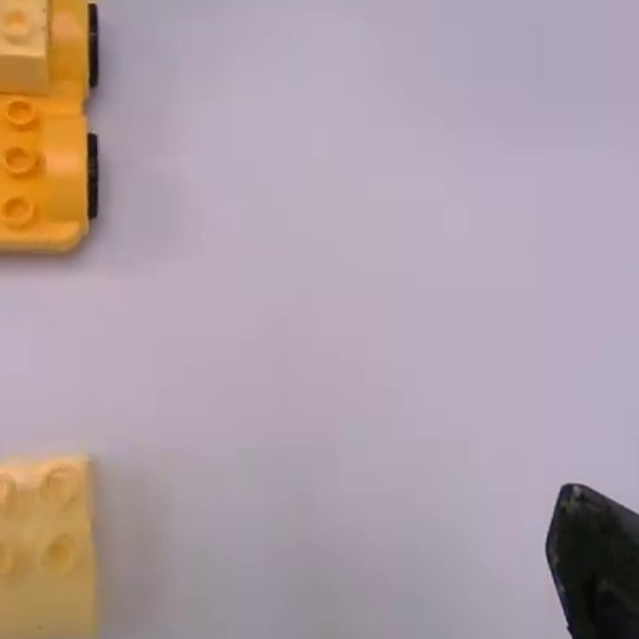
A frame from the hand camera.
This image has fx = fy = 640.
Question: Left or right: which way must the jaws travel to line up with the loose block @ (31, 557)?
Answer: left

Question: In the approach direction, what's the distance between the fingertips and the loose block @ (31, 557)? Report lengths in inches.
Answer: 1.7in

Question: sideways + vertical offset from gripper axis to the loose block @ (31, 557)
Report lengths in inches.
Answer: 2.1in left, 2.2in down

